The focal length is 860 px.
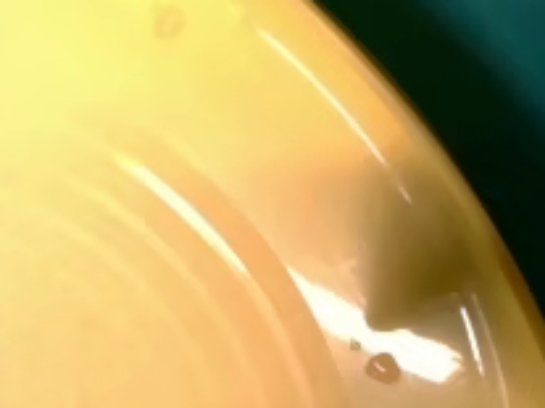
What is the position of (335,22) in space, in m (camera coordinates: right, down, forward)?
(0.008, -0.022, 0.103)

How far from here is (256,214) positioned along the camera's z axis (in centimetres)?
10.5

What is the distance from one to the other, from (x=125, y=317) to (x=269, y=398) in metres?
0.022

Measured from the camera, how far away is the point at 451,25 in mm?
97

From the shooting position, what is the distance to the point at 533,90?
0.314 ft

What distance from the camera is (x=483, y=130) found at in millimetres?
101

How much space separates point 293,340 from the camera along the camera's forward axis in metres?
0.110

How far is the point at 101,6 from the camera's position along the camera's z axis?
103 mm

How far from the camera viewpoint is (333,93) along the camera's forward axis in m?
0.095

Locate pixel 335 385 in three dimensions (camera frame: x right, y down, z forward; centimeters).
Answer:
(0.8, 2.3, 11.0)

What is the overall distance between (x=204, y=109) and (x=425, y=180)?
0.027 metres

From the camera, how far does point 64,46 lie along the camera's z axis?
0.107 meters

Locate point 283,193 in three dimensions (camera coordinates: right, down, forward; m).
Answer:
(0.002, -0.001, 0.103)

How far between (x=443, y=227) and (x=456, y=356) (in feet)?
0.056

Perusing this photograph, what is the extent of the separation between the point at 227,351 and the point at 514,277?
40mm

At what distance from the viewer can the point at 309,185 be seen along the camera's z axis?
101mm
